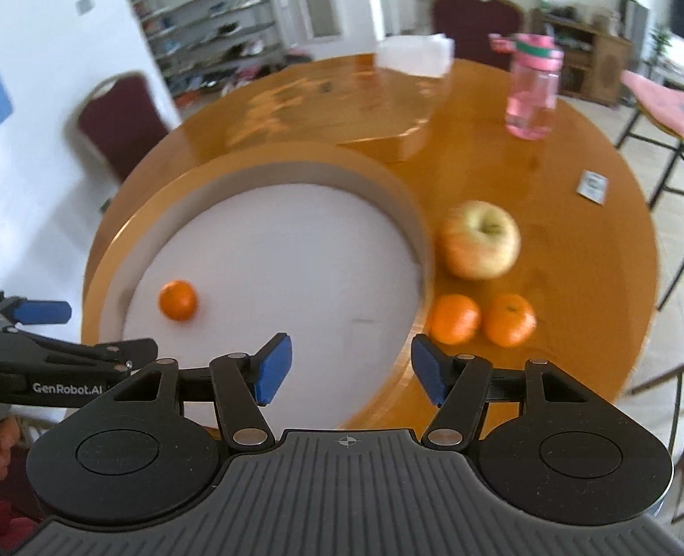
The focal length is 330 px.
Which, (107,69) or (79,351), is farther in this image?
(107,69)

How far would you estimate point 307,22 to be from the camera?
2.341 m

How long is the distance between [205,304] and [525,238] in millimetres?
376

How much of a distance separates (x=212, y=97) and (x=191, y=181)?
3.124 m

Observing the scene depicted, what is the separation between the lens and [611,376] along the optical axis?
0.775ft

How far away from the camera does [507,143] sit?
451 mm

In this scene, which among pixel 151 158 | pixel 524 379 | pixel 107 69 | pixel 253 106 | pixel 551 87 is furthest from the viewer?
pixel 107 69

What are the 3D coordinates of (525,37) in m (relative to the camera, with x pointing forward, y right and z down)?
(0.337, 0.270, -0.356)

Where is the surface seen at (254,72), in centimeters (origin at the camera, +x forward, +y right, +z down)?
(268.8, -87.2, -198.5)

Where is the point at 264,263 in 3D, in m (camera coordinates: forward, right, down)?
(0.364, -0.087, -0.016)

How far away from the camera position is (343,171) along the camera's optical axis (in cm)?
37.6

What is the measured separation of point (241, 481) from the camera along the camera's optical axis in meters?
0.046

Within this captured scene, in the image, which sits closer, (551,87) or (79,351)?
(79,351)

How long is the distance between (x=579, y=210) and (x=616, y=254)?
81 mm

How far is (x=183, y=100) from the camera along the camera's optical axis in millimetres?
2911

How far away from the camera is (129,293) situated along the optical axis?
1.209ft

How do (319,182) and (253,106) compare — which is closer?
(319,182)

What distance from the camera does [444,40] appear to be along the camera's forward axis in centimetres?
57.8

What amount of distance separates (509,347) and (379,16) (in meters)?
3.145

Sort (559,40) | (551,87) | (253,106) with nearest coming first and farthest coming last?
1. (551,87)
2. (253,106)
3. (559,40)

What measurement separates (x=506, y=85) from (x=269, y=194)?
22.42 inches

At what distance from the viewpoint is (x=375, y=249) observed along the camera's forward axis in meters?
0.346

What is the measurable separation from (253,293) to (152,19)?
3.964 metres
